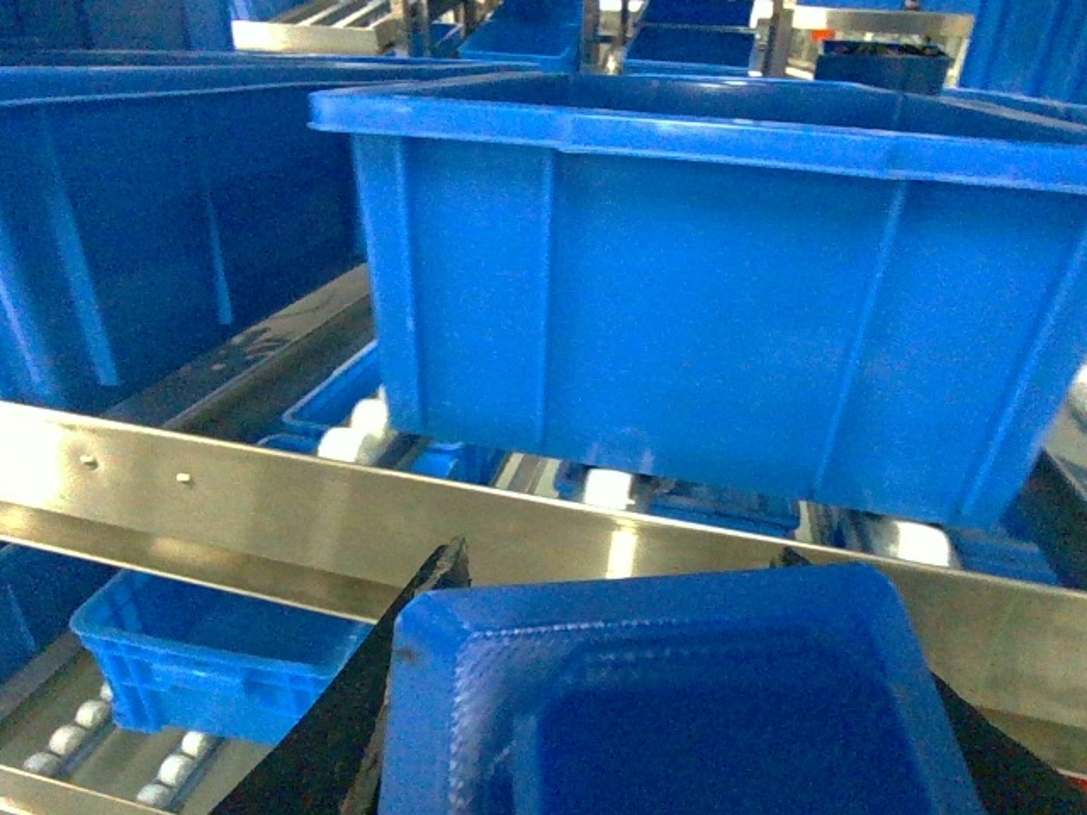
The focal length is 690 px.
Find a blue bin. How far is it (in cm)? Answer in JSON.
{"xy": [719, 331], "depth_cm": 29.7}
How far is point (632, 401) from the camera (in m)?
0.321
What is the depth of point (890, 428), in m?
0.300
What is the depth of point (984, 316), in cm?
27.1
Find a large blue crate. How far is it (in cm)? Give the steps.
Position in the image: (756, 691)
Edges: (391, 690), (934, 690)
Span in the image = 934 - 391 = 543 px
Physical span ≈ 4.9 cm
Distance = focal length * physical span / span in the image = 690 * 4.9 / 543 = 6.2 cm
